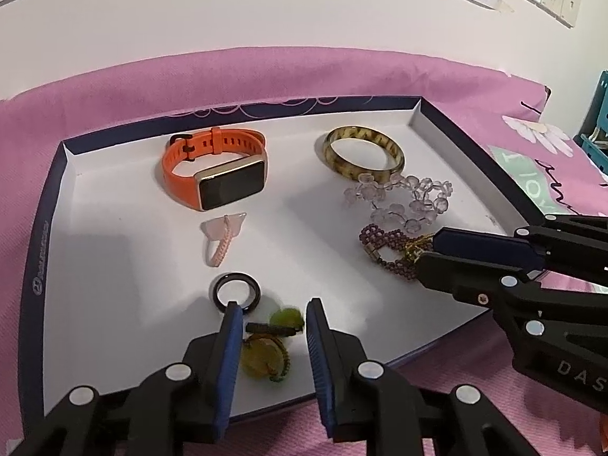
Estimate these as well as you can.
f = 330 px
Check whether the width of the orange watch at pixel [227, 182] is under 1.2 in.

no

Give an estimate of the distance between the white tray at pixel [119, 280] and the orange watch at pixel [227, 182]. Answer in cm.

~8.0 cm

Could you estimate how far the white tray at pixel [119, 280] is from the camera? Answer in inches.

~5.9 in

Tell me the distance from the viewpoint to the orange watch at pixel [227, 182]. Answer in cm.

~17.9 cm

